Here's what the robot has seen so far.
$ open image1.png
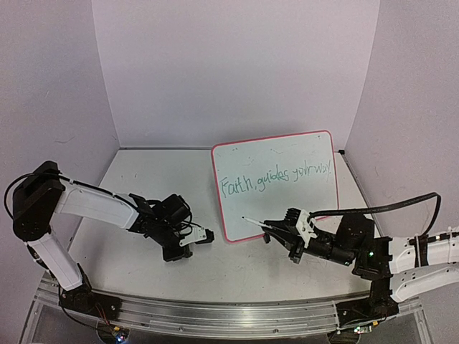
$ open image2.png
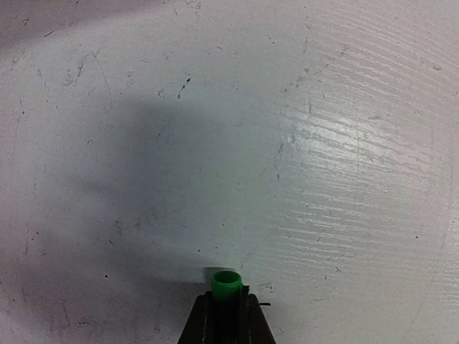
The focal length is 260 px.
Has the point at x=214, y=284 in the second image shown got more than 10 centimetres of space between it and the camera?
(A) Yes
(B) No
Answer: (B) No
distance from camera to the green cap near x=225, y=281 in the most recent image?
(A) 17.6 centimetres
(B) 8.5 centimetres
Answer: (B) 8.5 centimetres
